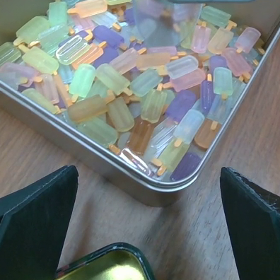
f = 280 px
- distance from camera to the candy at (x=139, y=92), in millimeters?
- Around 216 mm
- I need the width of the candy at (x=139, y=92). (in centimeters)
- Around 1.6 cm
